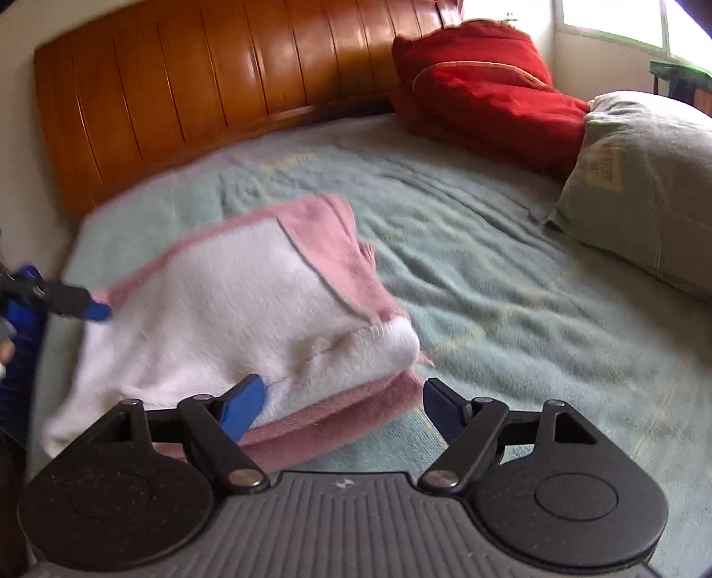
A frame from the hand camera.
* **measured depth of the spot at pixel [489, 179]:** 474 mm
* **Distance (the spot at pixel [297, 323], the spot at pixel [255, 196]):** 349 mm
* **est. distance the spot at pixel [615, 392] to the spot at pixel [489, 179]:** 399 mm
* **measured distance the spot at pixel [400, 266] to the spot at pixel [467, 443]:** 259 mm
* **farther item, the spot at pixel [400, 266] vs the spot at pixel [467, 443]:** the spot at pixel [400, 266]
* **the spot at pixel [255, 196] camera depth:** 484 mm
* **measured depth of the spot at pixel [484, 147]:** 565 mm
